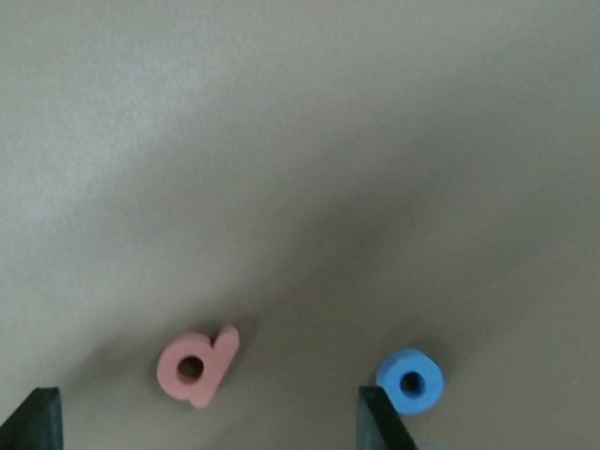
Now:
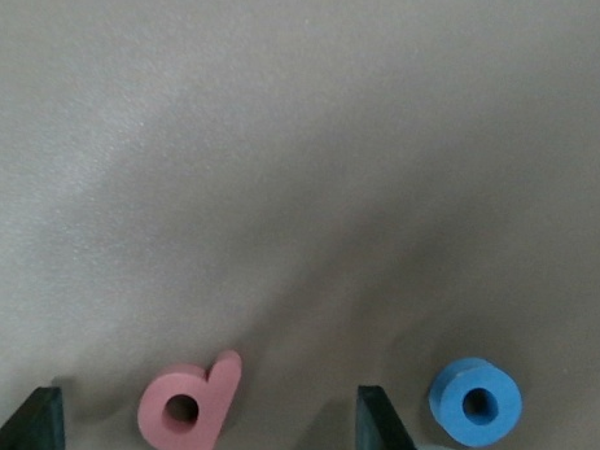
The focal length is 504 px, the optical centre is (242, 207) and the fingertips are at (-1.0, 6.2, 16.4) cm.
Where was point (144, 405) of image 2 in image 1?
[162, 362]
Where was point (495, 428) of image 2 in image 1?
[422, 401]
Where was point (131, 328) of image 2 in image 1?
[156, 301]
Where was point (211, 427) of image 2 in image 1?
[212, 382]
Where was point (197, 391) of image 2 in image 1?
[204, 355]
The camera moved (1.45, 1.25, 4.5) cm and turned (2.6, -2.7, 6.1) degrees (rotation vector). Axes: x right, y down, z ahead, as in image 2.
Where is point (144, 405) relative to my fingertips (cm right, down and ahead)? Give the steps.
Match in image 1: (162, 362)
Lens distortion: small
With the camera's turn undone = (162, 362) rotated by (-2.6, 2.7, -6.1) degrees = (203, 393)
Disparity in x = 203 − 144 = 59 px
Pixels from centre = 203 − 242 = -39 px
Depth = (focal length × move right − pixels from centre × move ahead) ÷ disparity = (504 × 1.45 − (-39) × 4.5) ÷ 59 = (730.8 − (-175.5)) ÷ 59 = 906.3 ÷ 59 = 15.4 cm
Right of the camera = (x − centre x) × depth ÷ focal length = (144 − 242) × 15.4 ÷ 504 = -3.0 cm
Down from the camera = (y − centre y) × depth ÷ focal length = (405 − 207) × 15.4 ÷ 504 = 6.1 cm
Offset = (right, down, depth) − fingertips = (-3.0, 6.1, 15.4) − (-1.0, 6.2, 16.4) = (-2.0, -0.1, -1.0) cm
Between the fingers? yes
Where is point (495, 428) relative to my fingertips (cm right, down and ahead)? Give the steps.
Match in image 1: (422, 401)
Lens distortion: small
With the camera's turn undone = (422, 401) rotated by (-2.6, 2.7, -6.1) degrees = (475, 409)
Disparity in x = 475 − 495 = -20 px
Pixels from centre = 475 − 242 = 233 px
Depth = (focal length × move right − pixels from centre × move ahead) ÷ disparity = (504 × 1.45 − 233 × 4.5) ÷ (-20) = (730.8 − 1048.5) ÷ (-20) = -317.7 ÷ (-20) = 15.9 cm
Right of the camera = (x − centre x) × depth ÷ focal length = (495 − 242) × 15.9 ÷ 504 = 8.0 cm
Down from the camera = (y − centre y) × depth ÷ focal length = (428 − 207) × 15.9 ÷ 504 = 7.0 cm
Offset = (right, down, depth) − fingertips = (8.0, 7.0, 15.9) − (-1.0, 6.2, 16.4) = (9.0, 0.8, -0.5) cm
Between the fingers? no
